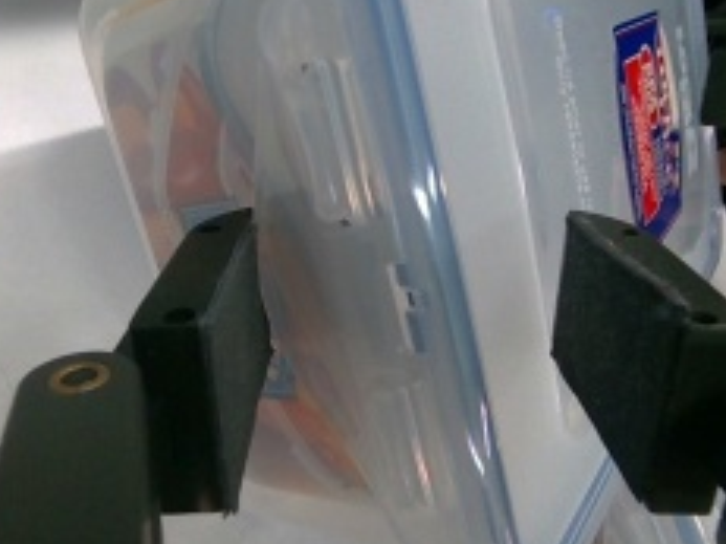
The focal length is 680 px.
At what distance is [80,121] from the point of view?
0.156 metres

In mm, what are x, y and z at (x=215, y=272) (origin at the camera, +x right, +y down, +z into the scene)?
(-19, 0, 90)

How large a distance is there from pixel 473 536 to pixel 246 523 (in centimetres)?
6.0

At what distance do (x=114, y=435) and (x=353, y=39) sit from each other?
0.057 metres

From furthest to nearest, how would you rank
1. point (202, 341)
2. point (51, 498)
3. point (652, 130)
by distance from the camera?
1. point (652, 130)
2. point (202, 341)
3. point (51, 498)

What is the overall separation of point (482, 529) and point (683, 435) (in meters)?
0.037

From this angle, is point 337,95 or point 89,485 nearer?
point 89,485

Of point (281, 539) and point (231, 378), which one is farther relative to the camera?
point (281, 539)

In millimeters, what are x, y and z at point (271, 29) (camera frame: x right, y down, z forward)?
(-13, -34, 96)

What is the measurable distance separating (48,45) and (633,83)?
0.146 m

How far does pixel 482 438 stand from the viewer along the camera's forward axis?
97 millimetres

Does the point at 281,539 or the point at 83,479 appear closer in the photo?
the point at 83,479

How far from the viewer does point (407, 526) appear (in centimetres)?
10.9

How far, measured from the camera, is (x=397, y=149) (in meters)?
0.091

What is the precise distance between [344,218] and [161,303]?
0.091 ft

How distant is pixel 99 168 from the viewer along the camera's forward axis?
0.508ft

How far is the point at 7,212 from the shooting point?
137 mm

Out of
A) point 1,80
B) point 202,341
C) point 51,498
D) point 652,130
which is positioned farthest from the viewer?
point 652,130

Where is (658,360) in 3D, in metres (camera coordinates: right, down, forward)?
(0.034, 0.010, 0.078)

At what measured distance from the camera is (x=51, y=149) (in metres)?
0.149

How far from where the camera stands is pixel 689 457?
0.080m

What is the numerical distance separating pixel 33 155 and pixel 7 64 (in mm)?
22

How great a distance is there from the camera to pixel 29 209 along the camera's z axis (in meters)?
0.140
